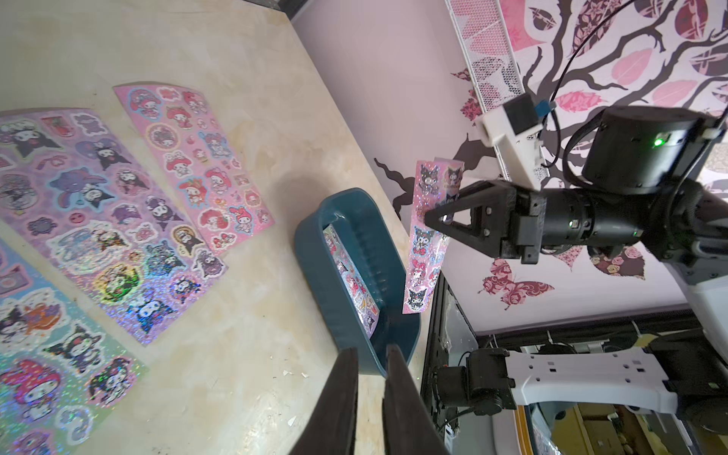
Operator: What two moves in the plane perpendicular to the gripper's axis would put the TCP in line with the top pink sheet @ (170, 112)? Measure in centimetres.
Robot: left: 20.3, then up: 6.0
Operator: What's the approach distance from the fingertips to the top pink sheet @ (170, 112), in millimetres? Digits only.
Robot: 220
